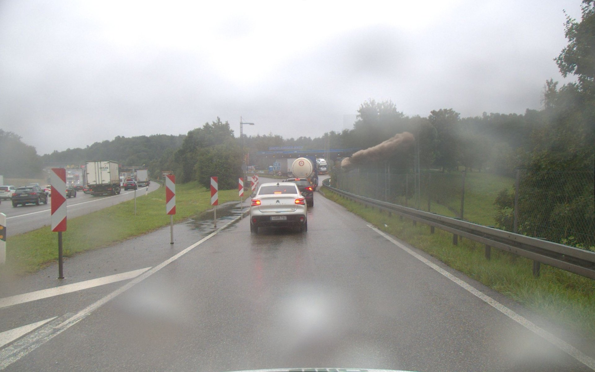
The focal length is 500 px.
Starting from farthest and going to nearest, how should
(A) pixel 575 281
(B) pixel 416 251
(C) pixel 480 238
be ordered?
(B) pixel 416 251
(C) pixel 480 238
(A) pixel 575 281

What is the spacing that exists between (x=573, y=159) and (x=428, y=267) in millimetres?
3155

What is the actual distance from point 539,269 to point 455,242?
13.6ft

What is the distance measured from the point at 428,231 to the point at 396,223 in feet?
10.2

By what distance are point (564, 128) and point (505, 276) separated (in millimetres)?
3061

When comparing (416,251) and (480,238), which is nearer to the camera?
(480,238)

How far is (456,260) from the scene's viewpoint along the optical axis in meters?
9.68

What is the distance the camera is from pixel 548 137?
9.76m

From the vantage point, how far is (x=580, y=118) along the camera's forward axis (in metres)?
8.55

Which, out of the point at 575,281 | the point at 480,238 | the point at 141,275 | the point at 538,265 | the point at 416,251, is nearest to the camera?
the point at 575,281

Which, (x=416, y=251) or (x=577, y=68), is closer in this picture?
(x=577, y=68)

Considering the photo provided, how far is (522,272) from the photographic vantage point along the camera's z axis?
7815mm

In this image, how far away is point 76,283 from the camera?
8.22 metres

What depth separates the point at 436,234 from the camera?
12.9 m

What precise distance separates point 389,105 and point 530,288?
49.7 m

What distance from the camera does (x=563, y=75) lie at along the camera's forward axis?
389 inches

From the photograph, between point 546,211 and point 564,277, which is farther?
point 546,211

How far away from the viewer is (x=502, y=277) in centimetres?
792

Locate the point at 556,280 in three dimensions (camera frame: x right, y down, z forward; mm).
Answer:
(3839, 1405, 7552)

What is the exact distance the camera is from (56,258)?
1033 centimetres

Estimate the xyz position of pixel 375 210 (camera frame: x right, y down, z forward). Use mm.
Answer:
(3277, 1191, 22408)

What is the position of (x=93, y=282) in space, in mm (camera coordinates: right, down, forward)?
(-3460, 1567, 8280)

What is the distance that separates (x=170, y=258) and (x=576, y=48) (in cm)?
903
